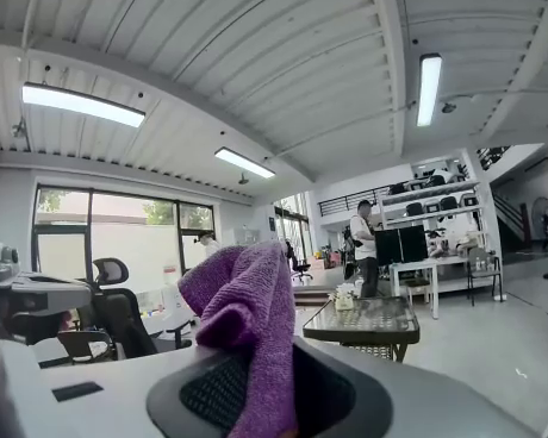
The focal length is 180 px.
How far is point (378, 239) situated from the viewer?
2197 mm

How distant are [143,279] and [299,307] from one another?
3.165m

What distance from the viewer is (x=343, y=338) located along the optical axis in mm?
775

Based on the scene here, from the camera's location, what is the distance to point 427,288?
2.274 metres

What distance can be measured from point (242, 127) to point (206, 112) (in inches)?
23.10

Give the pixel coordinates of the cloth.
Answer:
(247, 340)

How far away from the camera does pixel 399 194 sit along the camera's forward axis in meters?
2.819

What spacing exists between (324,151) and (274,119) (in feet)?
4.393

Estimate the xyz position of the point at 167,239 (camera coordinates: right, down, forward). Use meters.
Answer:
(-2.259, 0.386, 3.495)

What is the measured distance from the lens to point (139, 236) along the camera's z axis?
10.078 ft

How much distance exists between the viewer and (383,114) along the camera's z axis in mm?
2281

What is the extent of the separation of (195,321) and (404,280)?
3.924 metres

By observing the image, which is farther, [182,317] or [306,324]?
[182,317]

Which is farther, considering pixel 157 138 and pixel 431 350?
pixel 157 138

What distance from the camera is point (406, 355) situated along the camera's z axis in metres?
1.175

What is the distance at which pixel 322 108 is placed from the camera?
2.285 meters

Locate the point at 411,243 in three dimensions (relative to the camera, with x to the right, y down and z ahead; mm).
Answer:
(1903, 279, 2120)

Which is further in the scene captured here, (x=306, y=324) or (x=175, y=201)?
(x=175, y=201)
